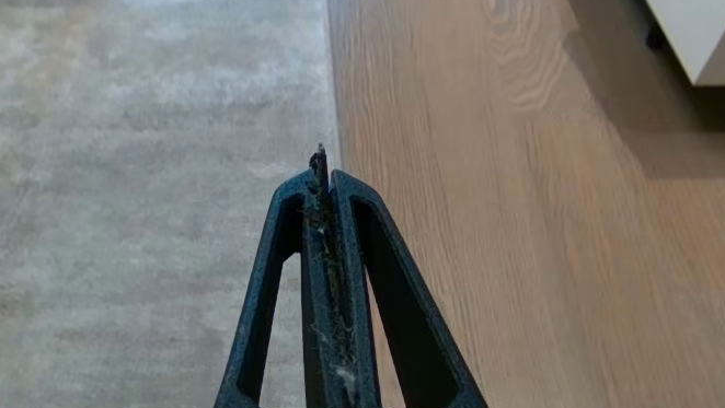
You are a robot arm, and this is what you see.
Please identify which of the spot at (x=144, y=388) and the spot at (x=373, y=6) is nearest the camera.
The spot at (x=144, y=388)
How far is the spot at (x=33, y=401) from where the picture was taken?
0.766 metres
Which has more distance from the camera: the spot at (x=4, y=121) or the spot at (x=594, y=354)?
The spot at (x=4, y=121)
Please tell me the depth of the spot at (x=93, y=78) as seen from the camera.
1.109 metres
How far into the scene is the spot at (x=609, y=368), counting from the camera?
0.865 metres
